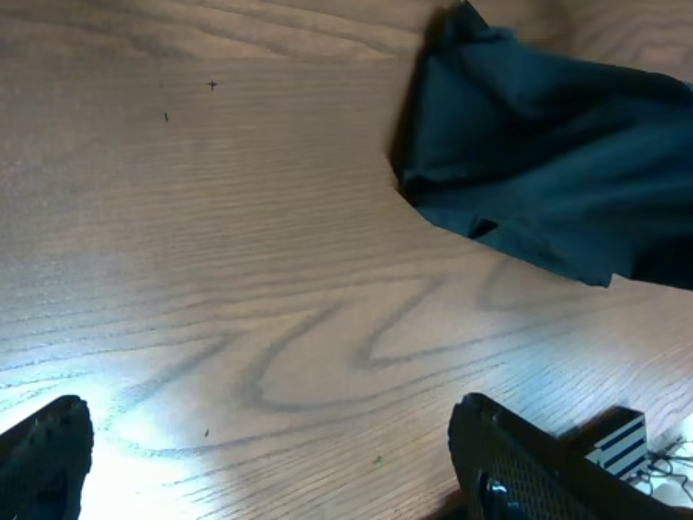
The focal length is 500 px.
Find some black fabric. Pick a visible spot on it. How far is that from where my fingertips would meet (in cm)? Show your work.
Where the fingertips would meet: pixel (268, 420), depth ≈ 9.5 cm
Black fabric: pixel (584, 164), depth ≈ 37.9 cm
Ahead = object depth − fingertip depth = 37.9 − 9.5 = 28.4 cm
Right of the fingertips ≈ 23.7 cm
Down from the fingertips ≈ -9.4 cm
Straight-line distance = √(ahead² + right² + down²) = √(28.4² + 23.7² + (-9.4)²) = 38.2 cm
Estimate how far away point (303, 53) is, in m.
0.354
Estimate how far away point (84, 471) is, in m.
0.097
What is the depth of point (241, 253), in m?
0.334
